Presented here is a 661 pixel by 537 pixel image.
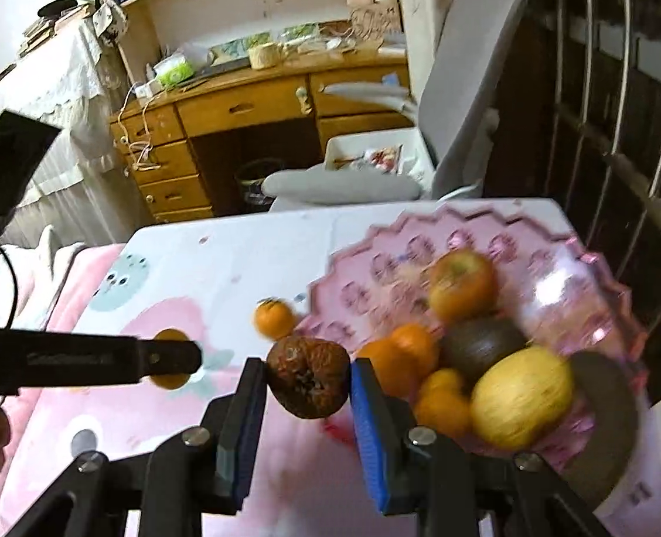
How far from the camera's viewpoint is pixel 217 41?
1.39m

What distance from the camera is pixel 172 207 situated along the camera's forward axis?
1.43m

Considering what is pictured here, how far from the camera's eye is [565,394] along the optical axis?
6.90 inches

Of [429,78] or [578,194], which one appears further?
[429,78]

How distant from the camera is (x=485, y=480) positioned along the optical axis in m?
0.07

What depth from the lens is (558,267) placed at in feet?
0.95

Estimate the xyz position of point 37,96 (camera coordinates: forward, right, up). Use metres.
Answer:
(1.107, -1.343, 0.821)

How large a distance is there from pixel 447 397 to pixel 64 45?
180.4 cm

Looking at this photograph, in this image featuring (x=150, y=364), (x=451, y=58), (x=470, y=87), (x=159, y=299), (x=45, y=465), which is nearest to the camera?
(x=150, y=364)

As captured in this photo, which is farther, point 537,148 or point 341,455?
point 537,148

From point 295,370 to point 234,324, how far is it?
0.883 ft

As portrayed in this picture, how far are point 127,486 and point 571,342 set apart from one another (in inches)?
12.81

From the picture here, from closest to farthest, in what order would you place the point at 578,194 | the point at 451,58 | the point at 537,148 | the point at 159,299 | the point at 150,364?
the point at 150,364 < the point at 159,299 < the point at 578,194 < the point at 451,58 < the point at 537,148

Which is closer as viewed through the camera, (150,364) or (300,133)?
(150,364)

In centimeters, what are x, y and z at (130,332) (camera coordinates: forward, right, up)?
(38.3, -24.2, -7.7)

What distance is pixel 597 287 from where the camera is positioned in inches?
9.94

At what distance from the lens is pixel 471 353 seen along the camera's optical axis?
0.25 meters

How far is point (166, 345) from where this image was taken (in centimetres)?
16.1

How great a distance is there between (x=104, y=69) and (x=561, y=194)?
5.532 feet

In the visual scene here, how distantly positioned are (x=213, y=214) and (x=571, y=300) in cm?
138.6

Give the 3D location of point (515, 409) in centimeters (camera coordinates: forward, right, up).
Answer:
(18.0, 11.1, -8.2)

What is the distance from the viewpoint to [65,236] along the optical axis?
4.763 ft

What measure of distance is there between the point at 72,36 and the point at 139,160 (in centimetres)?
71.4
